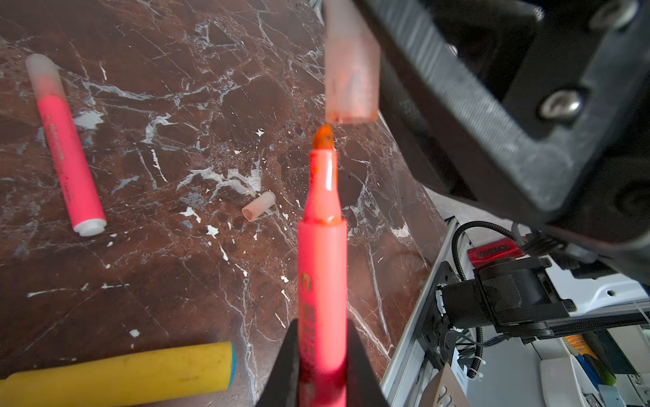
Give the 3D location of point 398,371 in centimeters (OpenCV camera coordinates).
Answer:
(8.8, 18.7, 27.1)

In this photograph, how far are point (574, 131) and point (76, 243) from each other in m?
0.245

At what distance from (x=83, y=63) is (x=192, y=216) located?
0.155m

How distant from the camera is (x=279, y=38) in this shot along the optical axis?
1.433 feet

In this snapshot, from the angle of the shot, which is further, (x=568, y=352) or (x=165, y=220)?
(x=568, y=352)

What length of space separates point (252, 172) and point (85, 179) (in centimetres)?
13.4

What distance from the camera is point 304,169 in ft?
1.052

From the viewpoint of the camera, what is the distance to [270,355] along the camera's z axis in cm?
19.1

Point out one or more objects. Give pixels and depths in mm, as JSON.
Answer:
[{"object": "marble table", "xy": [176, 282], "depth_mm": 172}, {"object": "pen cap", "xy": [351, 70], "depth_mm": 59}, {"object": "loose cap", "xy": [258, 210], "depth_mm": 230}, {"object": "yellow shovel handle", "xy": [123, 370], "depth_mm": 121}, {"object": "pinkish-red pen", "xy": [322, 253], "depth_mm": 62}]

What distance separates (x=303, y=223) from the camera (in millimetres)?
64

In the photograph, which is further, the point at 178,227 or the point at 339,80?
the point at 178,227

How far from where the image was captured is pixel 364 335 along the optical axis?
263 mm

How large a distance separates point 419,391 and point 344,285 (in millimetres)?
306

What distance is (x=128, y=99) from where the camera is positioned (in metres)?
0.208

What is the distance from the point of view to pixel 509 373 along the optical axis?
1.437ft

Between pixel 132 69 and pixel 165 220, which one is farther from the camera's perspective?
pixel 132 69

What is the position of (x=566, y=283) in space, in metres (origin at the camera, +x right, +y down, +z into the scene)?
(0.278, 0.086, 0.260)

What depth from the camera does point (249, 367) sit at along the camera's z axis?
0.179 m
